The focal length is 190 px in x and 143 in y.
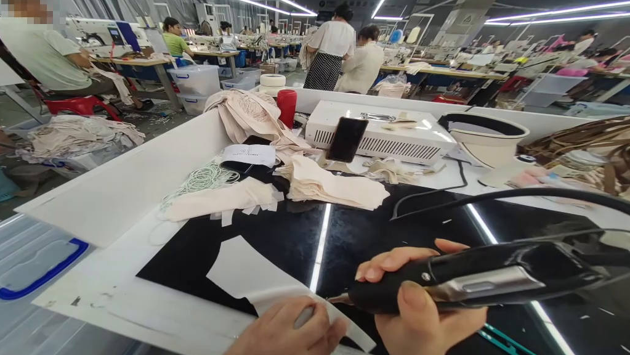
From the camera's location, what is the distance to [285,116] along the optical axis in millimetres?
631

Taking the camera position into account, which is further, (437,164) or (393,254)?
(437,164)

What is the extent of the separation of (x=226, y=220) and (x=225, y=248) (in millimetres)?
67

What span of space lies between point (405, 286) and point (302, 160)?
345 millimetres

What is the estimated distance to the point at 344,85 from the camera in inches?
91.42

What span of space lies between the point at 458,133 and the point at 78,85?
2570 millimetres

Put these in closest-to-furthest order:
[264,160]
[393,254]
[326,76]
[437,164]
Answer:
1. [393,254]
2. [264,160]
3. [437,164]
4. [326,76]

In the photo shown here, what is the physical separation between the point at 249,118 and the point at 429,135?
0.491 meters

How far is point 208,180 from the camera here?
41.5cm

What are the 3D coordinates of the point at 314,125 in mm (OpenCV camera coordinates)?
(-7, -200, 560)

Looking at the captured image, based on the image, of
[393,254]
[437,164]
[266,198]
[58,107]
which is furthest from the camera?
[58,107]

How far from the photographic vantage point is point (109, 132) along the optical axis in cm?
105.2

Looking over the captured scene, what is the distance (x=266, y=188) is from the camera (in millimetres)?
399

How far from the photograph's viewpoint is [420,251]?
18.8cm

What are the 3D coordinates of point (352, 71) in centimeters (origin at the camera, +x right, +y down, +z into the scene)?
(40.4, -159.2, 225.6)

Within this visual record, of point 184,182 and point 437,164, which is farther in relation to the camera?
point 437,164

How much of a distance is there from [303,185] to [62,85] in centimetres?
237.4

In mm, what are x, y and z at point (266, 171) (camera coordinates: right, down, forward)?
(-129, -21, 481)

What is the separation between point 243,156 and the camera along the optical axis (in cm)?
46.1

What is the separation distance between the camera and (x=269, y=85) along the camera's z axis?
64.4 cm

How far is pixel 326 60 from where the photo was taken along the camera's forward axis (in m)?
1.949

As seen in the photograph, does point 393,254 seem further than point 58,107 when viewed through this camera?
No

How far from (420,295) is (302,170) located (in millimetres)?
309
